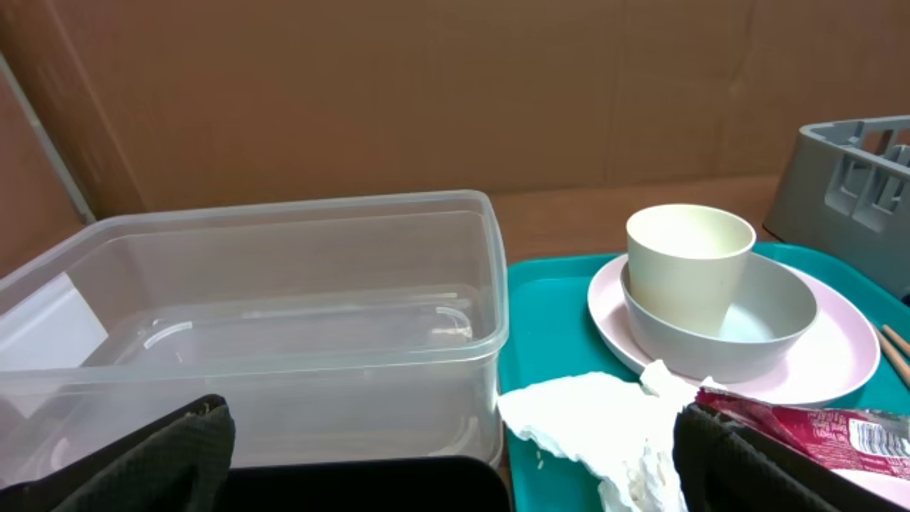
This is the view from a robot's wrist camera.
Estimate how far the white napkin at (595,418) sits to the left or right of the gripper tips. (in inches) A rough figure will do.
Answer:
It's 3 in to the right.
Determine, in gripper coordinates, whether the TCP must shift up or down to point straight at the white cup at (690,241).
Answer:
For pointing at the white cup at (690,241), the required vertical shift in the gripper's frame is down.
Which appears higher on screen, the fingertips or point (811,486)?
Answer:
The fingertips are higher in the photo.
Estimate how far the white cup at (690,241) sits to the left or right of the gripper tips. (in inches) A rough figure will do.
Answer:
It's 6 in to the right.
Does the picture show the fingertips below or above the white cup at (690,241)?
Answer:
In the picture, the fingertips are below the white cup at (690,241).
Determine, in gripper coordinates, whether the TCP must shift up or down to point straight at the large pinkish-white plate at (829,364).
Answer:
It's down.
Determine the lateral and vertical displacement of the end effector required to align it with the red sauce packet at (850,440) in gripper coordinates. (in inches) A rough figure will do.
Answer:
The gripper should go 8 in to the right and 5 in down.
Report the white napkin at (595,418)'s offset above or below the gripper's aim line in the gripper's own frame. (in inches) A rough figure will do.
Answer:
The TCP, moving up or down in the end effector's frame to center on the white napkin at (595,418), needs to go 5 in down.
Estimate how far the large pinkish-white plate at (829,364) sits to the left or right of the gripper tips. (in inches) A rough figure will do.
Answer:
It's 10 in to the right.
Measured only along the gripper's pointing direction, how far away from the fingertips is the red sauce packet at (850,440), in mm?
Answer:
Approximately 103 mm.
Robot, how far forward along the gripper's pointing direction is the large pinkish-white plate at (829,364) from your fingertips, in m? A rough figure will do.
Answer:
Close to 0.17 m.
